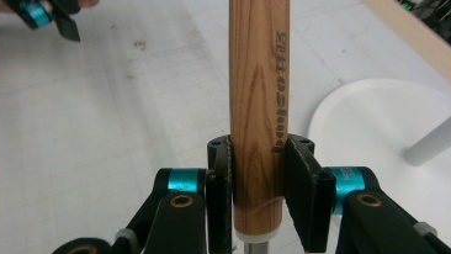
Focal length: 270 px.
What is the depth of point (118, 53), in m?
0.329
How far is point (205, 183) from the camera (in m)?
0.077
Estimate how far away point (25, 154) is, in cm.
25.5
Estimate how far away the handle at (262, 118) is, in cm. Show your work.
True size ≈ 2.0 cm
Endpoints: (231, 118), (287, 118)
Size in the image = 287 − 231 = 56 px
Depth = focal length × true size / size in the image = 270 × 2.0 / 56 = 9.6 cm
